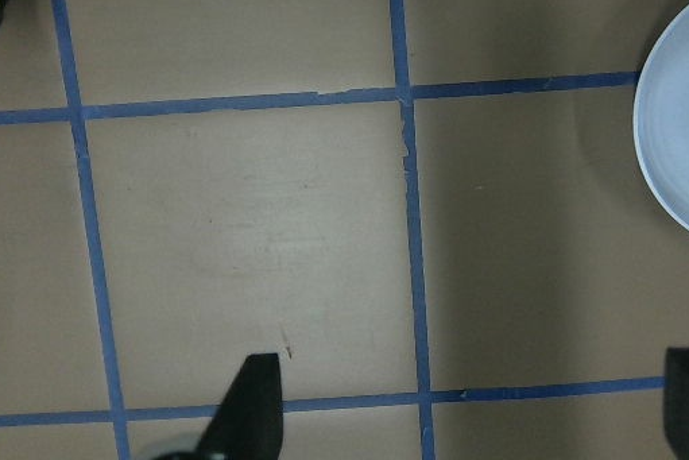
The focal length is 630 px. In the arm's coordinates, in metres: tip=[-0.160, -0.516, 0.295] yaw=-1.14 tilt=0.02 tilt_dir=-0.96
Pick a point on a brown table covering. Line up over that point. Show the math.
Brown table covering: at (255, 217)
Where the gripper would land: (430, 171)
Gap right in the picture ≈ -0.132 m
Gap up in the picture ≈ -0.033 m
Picture right, in the arm's axes = (cos(yaw), sin(yaw)) = (cos(-1.14), sin(-1.14)) = (0.418, -0.909)
Picture up, in the arm's axes = (-sin(yaw), cos(yaw)) = (0.909, 0.418)
Move = gap right * picture right + gap up * picture up = -0.132 * (0.418, -0.909) + (-0.033) * (0.909, 0.418) = (-0.085, 0.106) m
Target = tip + move = (-0.160, -0.516) + (-0.085, 0.106) = (-0.245, -0.410) m
Distance to move = sqrt((-0.085)^2 + 0.106^2) = 0.136 m
Lined up to begin with (within 0.02 m)? 0.136 >= 0.02, so no
